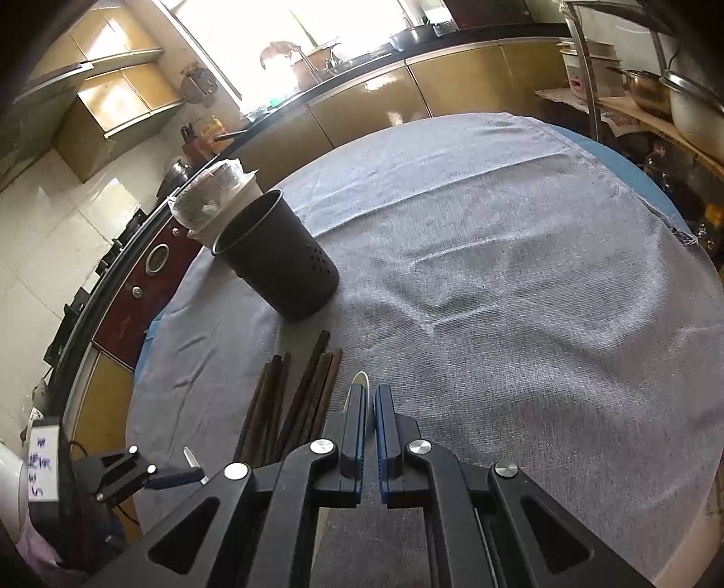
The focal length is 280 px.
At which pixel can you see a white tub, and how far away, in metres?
(217, 199), 0.405 metres

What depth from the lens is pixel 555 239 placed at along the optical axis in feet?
0.59

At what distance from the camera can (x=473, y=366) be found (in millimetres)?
161

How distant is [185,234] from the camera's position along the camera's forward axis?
69.0 centimetres

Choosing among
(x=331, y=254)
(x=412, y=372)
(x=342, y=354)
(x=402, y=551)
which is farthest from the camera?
(x=331, y=254)

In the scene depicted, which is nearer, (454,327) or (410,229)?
(454,327)

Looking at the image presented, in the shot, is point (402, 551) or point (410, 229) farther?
point (410, 229)

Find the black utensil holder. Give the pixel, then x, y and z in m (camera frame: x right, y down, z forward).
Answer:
(276,258), at (-0.072, -0.049, 0.211)

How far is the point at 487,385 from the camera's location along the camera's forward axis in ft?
0.49

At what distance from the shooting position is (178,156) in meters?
1.15

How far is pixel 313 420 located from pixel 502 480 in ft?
0.49

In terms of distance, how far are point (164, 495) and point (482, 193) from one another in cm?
49.3

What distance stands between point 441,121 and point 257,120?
1.40m

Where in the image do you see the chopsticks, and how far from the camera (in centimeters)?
(302, 393), 20.6 centimeters

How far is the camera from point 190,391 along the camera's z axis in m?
0.29

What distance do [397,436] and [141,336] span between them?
669mm

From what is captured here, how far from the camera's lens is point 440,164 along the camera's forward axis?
1.047ft

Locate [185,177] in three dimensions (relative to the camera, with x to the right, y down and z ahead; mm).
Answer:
(-986, -777, 1135)

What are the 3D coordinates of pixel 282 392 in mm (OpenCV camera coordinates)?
(-70, 61, 219)

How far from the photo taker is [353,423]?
0.314 ft
